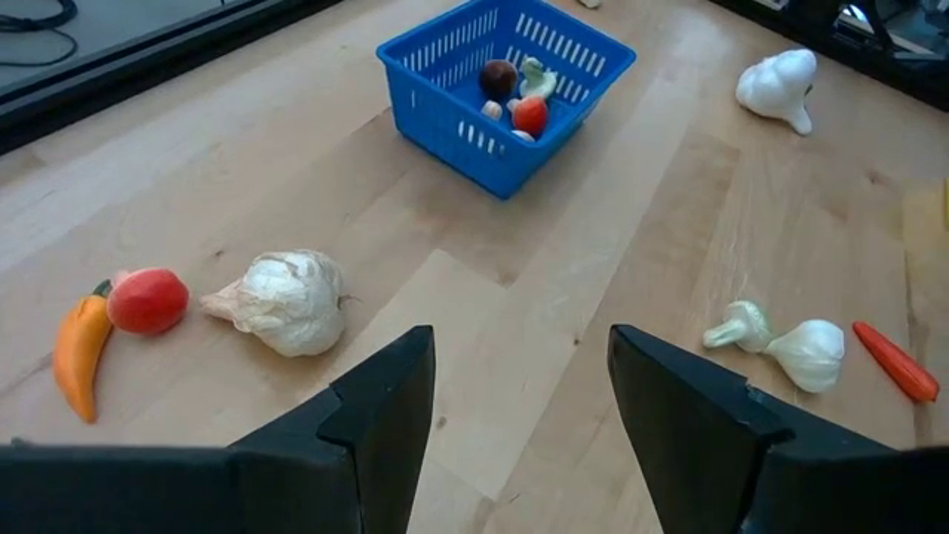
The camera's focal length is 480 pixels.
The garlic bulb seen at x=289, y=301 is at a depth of 0.19m.
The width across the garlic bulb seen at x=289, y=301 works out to 0.05m.
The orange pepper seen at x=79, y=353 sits 0.19m from the camera.
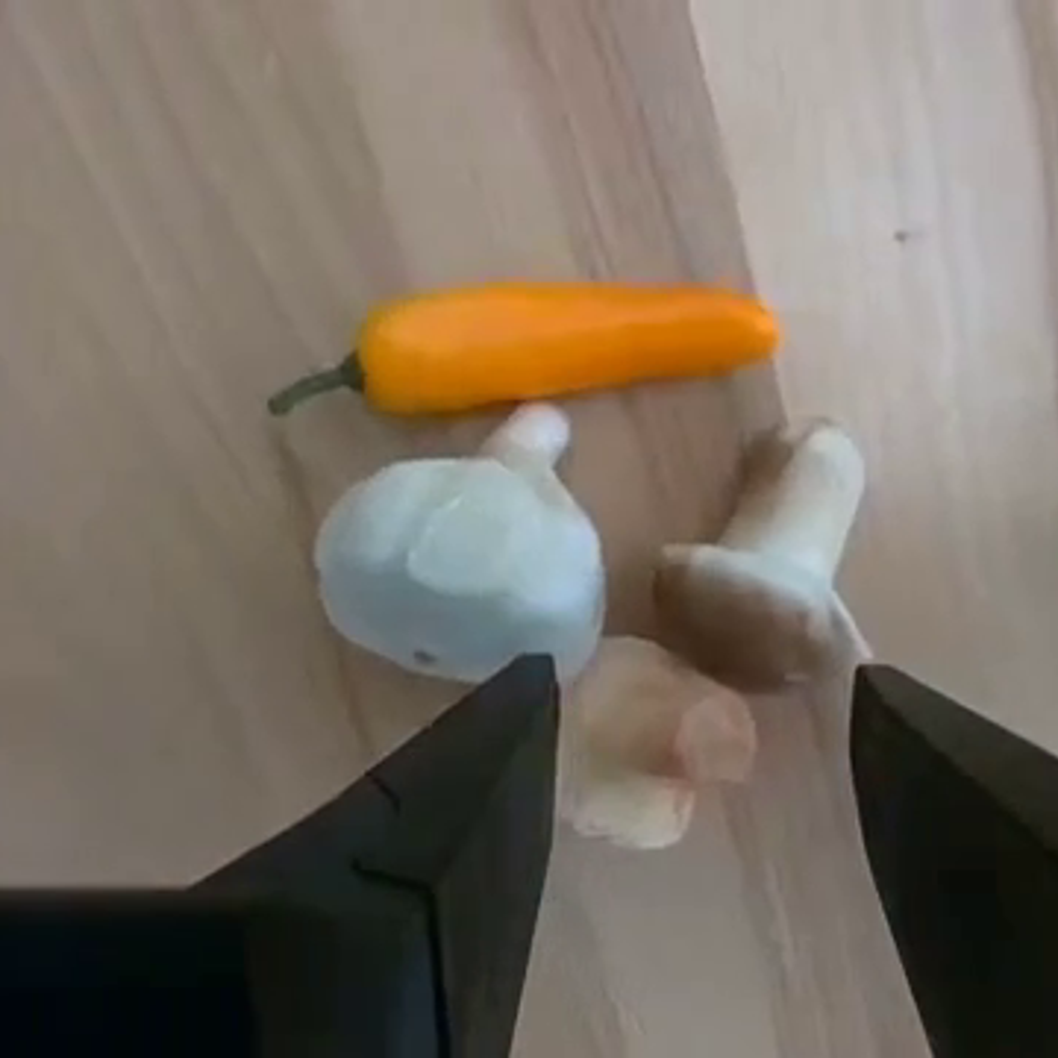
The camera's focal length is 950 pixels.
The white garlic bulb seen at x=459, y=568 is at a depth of 0.11m.
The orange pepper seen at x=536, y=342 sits 0.12m from the camera.
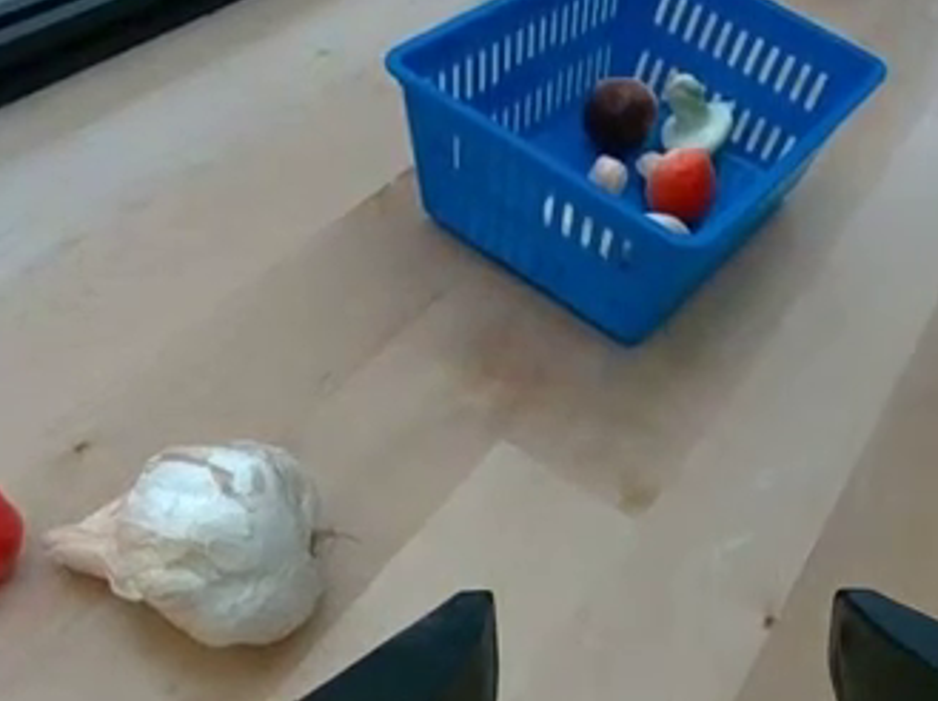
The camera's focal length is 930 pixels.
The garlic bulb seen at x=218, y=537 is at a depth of 0.19m.
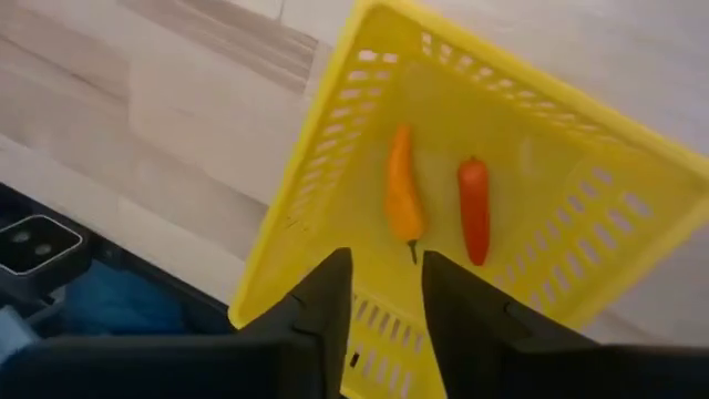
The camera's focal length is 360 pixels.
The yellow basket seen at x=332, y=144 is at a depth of 0.14m.
